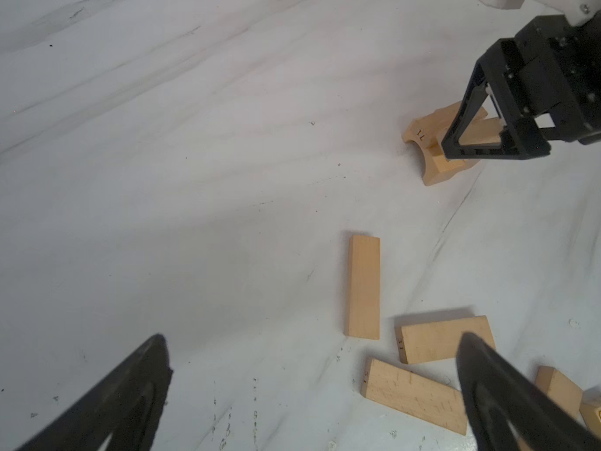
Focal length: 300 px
- the plain wood block at x=363, y=283 side relative to gripper (left/right): Right.
- the plain wood block at x=363, y=283 distance to camera: 24.2 cm.
